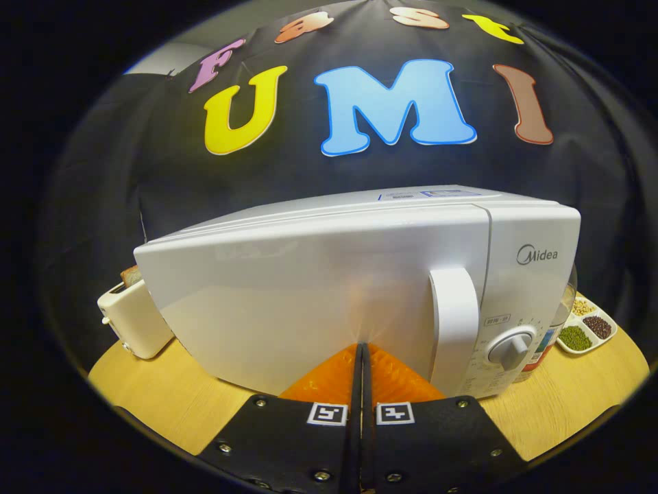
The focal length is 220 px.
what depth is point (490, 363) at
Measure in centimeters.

11.5 centimeters or so.

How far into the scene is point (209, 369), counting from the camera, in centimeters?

It's roughly 22.7 centimeters from the lens.

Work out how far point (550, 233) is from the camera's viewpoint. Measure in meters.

It's 0.073 meters away.

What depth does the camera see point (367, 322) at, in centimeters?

Roughly 12.3 centimeters.

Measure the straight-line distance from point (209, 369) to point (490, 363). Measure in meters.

Roughly 0.321 meters.

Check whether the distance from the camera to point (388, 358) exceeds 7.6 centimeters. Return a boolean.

True

